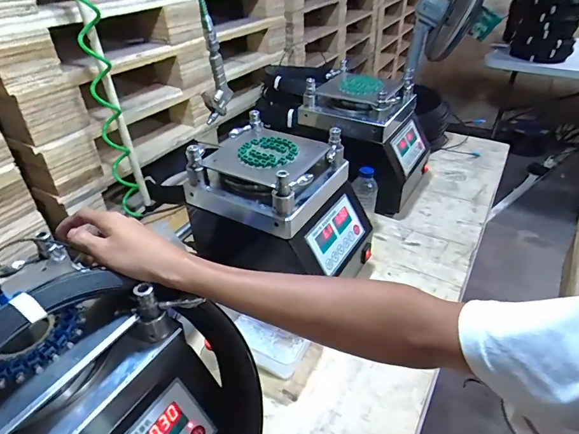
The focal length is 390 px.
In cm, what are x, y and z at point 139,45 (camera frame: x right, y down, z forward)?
(-41.5, -47.3, 108.8)

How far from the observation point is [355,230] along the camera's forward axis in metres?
0.755

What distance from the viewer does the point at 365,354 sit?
1.310 feet

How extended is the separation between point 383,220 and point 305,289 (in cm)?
63.9

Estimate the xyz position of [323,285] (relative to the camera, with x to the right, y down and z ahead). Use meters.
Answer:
(0.035, 0.071, 0.407)

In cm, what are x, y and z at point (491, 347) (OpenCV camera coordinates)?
(16.2, 10.4, 31.6)

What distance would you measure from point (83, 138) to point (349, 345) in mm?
829

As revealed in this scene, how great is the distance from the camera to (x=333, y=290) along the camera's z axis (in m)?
0.403

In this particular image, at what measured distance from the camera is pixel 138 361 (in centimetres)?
40.1

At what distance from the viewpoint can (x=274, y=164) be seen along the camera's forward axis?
2.171 feet

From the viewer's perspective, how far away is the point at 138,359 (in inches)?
15.84

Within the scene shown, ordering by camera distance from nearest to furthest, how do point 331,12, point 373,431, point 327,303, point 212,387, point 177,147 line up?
1. point 327,303
2. point 212,387
3. point 373,431
4. point 177,147
5. point 331,12

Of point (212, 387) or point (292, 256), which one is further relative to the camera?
point (292, 256)

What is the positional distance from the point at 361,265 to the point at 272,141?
310 millimetres

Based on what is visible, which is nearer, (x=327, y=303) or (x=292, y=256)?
(x=327, y=303)

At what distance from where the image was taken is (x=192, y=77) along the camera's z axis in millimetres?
1138

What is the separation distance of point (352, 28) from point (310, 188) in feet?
6.613

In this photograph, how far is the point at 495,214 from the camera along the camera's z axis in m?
2.536

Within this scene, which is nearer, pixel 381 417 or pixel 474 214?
pixel 381 417

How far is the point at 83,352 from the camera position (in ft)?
1.218

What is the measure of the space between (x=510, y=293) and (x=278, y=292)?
1.886 m

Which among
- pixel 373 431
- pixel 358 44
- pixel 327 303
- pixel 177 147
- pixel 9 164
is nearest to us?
pixel 327 303

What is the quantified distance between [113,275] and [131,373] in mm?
99
